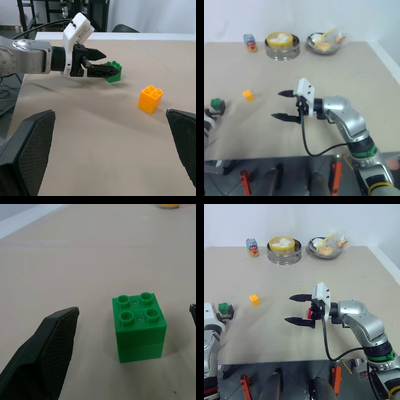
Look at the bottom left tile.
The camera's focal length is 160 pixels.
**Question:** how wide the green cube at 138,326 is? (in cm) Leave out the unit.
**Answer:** 3.2

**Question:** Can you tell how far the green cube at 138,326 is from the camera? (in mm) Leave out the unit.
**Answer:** 100

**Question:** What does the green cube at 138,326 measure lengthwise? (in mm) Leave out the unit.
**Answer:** 48

